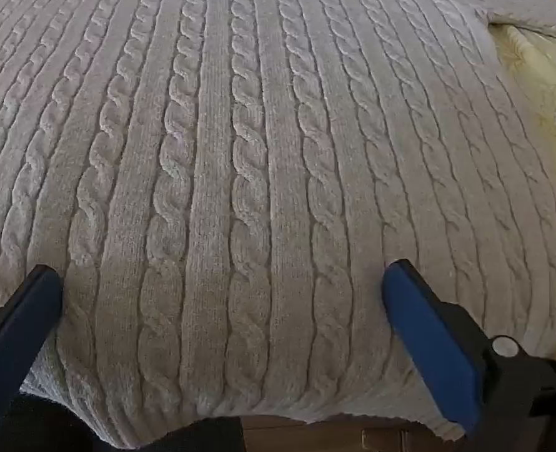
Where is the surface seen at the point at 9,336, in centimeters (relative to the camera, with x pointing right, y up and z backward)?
(-6.1, -2.9, -7.2)

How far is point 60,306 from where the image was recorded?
101 millimetres

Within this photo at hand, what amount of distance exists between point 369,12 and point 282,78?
0.310 feet

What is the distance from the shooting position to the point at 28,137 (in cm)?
12.9

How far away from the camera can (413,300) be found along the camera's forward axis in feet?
0.327

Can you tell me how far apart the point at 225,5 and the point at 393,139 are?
129 millimetres

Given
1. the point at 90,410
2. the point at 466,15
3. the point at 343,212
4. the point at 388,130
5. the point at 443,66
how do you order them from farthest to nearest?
the point at 466,15 → the point at 443,66 → the point at 388,130 → the point at 343,212 → the point at 90,410

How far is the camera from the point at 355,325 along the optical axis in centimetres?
11.2

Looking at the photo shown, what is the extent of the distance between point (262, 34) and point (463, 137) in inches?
4.43

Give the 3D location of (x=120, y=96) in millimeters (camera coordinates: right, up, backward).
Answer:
(-66, 54, -146)

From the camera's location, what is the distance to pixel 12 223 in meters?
0.110

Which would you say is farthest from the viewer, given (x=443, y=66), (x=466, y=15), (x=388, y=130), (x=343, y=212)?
(x=466, y=15)

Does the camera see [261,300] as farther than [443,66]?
No

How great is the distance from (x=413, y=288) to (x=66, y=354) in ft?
0.330

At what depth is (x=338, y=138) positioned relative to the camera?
0.480 feet

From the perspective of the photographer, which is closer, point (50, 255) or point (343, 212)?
point (50, 255)

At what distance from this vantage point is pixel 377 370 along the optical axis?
0.110 meters

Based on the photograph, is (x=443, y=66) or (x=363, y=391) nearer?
(x=363, y=391)

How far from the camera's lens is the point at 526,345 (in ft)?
0.380

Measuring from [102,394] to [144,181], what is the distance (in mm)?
73

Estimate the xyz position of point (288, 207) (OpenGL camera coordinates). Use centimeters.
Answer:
(0.3, 0.6, -12.8)

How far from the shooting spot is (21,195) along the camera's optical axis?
0.380 ft

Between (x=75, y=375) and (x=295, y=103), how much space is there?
131 mm
